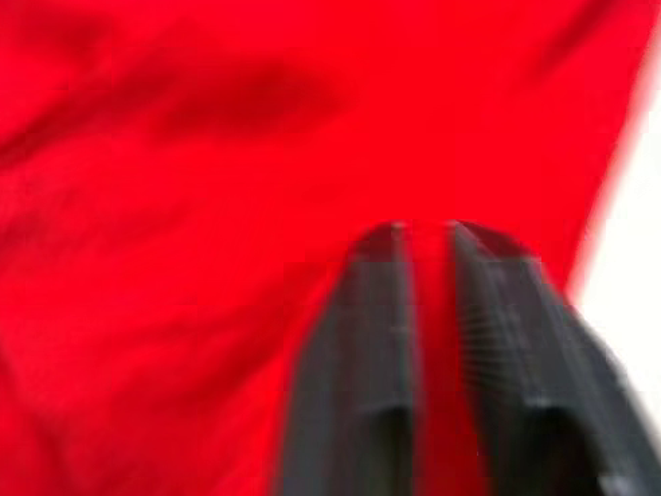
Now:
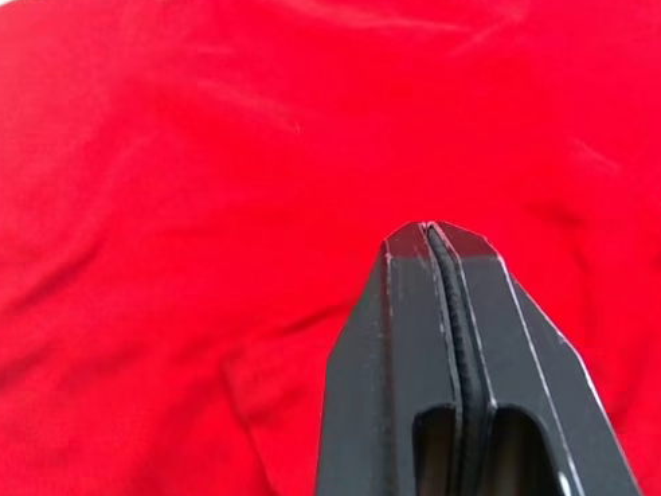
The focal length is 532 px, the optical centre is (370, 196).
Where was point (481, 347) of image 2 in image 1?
on the gripper
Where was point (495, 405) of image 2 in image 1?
on the gripper
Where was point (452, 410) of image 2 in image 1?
on the gripper
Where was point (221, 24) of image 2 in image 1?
out of view
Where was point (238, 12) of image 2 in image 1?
out of view
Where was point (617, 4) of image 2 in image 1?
out of view
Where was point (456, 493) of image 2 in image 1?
on the gripper
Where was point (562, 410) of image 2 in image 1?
on the gripper
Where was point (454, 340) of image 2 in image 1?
on the gripper
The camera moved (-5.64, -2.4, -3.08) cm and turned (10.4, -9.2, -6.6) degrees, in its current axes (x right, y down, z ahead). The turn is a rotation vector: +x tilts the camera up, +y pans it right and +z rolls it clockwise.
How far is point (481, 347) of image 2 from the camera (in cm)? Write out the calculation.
Match in image 1: it moves with the camera, so can't triangulate
Depth: about 6.0 cm
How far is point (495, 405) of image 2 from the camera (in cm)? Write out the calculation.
Match in image 1: it moves with the camera, so can't triangulate
Depth: about 6.0 cm
